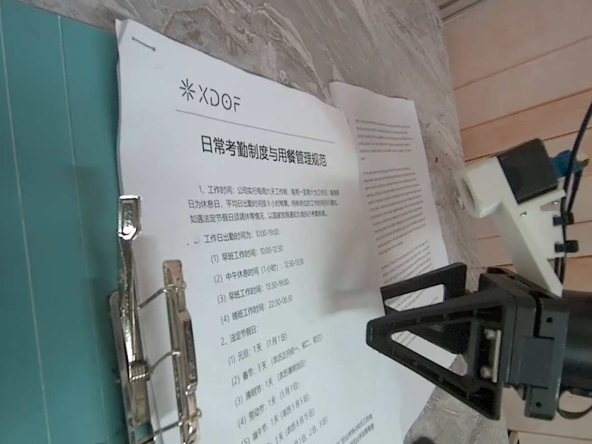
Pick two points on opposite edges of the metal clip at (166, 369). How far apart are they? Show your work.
Real size: about 2.9 cm
Edges: (120, 375), (196, 366)
Apparent size = sqrt((196 - 120)^2 + (375 - 366)^2) = 77 px
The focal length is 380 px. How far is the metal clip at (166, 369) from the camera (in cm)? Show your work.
Distance = focal length * real size / apparent size = 380 * 2.9 / 77 = 14.3 cm
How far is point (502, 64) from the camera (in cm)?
66.4
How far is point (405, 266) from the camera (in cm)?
39.3
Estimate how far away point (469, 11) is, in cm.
68.5
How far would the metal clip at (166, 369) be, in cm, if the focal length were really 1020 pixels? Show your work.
Distance = focal length * real size / apparent size = 1020 * 2.9 / 77 = 38.4 cm
